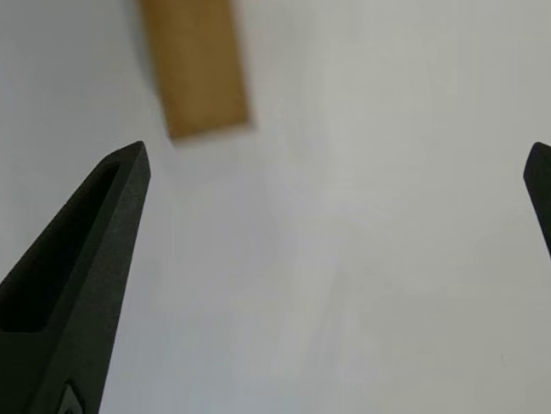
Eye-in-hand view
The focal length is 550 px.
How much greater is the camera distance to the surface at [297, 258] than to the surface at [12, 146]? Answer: roughly 60 mm
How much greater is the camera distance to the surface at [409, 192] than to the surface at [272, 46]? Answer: roughly 51 mm
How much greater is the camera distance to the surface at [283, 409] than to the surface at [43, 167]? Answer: roughly 96 mm
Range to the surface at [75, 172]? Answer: roughly 266 mm
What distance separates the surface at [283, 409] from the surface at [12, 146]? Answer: roughly 228 mm
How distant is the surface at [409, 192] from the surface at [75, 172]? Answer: roughly 180 mm
